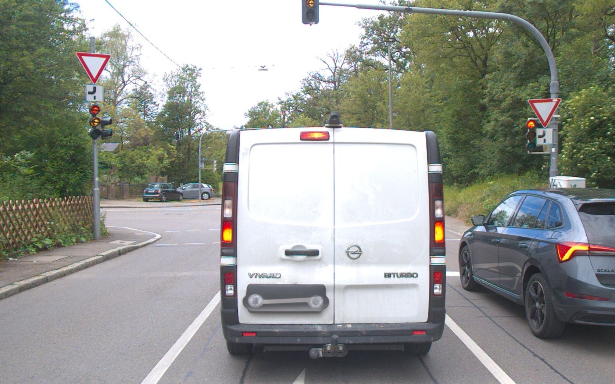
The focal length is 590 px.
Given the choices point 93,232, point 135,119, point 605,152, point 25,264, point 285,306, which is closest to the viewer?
point 285,306

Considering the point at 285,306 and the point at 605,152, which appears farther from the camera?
the point at 605,152

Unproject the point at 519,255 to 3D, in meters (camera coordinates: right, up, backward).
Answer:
(2.39, -0.69, -6.62)

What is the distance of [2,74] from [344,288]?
47.7 feet

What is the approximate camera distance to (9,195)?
43.1 feet

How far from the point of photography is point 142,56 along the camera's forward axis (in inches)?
2604

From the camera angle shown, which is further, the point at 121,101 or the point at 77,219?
the point at 121,101

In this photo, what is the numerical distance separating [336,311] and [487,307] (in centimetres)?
345

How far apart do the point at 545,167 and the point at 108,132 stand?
41396 millimetres

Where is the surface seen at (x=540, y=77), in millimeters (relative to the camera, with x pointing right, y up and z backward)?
(9181, 4314, -23040)

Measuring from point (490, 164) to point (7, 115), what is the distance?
69.1ft

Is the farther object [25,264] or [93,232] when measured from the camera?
[93,232]

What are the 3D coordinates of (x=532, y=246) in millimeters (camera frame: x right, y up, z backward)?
(2408, -556, -6277)

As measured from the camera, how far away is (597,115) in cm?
1858

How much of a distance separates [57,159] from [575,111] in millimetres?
15317

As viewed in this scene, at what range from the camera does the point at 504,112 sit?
84.1 ft

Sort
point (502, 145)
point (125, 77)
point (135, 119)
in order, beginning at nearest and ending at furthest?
point (502, 145) < point (135, 119) < point (125, 77)

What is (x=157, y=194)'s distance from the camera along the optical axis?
44961mm

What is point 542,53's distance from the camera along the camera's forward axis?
80.7ft

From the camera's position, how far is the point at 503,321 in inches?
262

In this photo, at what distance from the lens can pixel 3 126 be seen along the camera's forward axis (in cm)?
1633

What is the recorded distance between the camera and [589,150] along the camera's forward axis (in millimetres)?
18638

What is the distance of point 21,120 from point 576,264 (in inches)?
577
